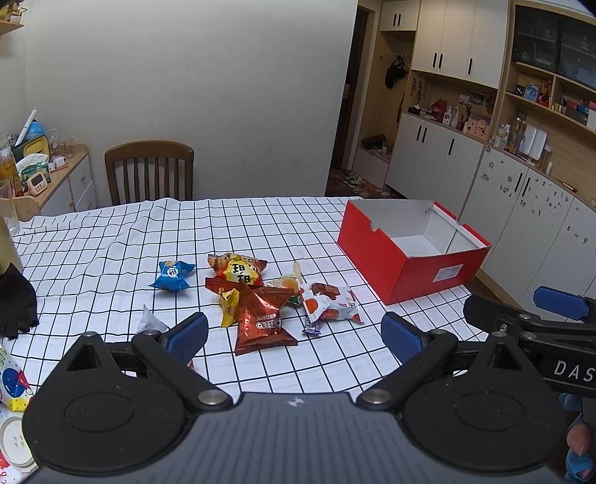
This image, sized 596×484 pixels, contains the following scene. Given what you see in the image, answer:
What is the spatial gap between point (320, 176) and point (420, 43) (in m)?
1.832

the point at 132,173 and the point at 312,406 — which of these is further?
the point at 132,173

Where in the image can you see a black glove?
[17,302]

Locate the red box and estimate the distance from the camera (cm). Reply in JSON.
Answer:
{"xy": [414, 276], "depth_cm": 44.5}

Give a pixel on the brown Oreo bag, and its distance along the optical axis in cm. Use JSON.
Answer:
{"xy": [261, 317], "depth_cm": 36.2}

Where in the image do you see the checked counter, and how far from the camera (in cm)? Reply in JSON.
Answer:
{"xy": [112, 238], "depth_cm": 51.7}

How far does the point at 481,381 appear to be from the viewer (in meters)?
0.056

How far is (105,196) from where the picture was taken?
3.701ft

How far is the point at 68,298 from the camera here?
14.17 inches

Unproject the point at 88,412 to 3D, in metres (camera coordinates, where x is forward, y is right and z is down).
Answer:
(0.043, -0.048, 0.038)

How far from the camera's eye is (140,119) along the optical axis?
1014 millimetres

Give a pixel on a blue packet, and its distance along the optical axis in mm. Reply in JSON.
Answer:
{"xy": [172, 276], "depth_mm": 406}

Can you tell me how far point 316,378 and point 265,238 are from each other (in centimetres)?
33.7

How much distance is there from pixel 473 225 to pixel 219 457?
231.3 centimetres

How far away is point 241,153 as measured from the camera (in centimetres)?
130.6

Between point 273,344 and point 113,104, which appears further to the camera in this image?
point 113,104

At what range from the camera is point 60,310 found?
1.101ft

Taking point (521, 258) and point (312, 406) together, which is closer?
point (312, 406)

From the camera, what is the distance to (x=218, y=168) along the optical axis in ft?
4.286

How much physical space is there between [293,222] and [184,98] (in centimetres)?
86.1

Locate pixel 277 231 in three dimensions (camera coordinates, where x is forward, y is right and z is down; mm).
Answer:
(630, -39, -38)

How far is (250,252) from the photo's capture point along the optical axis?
21.66 inches

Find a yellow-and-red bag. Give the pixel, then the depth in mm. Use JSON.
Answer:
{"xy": [238, 271], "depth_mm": 411}
